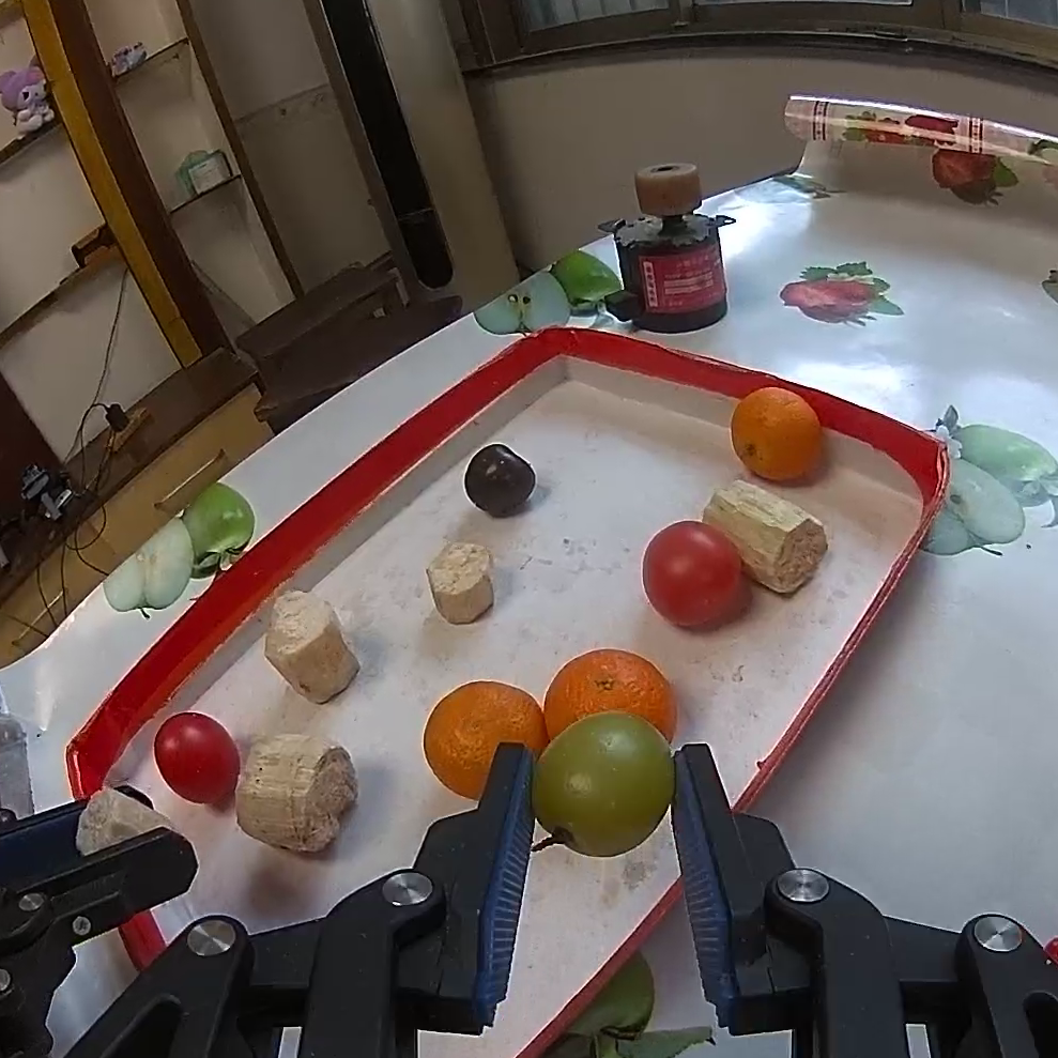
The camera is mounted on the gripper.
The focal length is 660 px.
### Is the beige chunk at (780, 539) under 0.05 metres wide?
Yes.

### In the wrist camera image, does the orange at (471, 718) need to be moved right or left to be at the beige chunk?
Right.

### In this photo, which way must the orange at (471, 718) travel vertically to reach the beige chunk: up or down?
Up.

